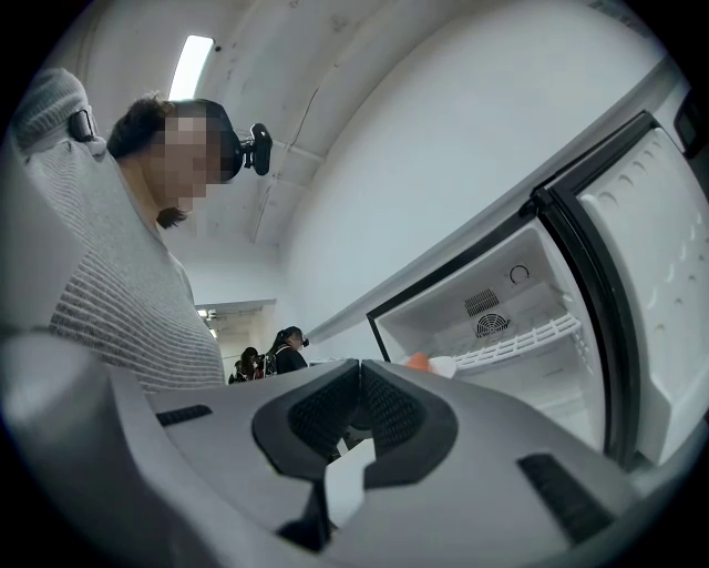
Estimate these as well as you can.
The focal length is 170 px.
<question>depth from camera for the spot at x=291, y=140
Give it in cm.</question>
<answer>123.6 centimeters</answer>
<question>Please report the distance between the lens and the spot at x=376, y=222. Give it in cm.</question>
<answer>115.5 centimeters</answer>
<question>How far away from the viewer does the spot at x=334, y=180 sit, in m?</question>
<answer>1.460 meters</answer>
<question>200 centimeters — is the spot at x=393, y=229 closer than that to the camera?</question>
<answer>Yep</answer>
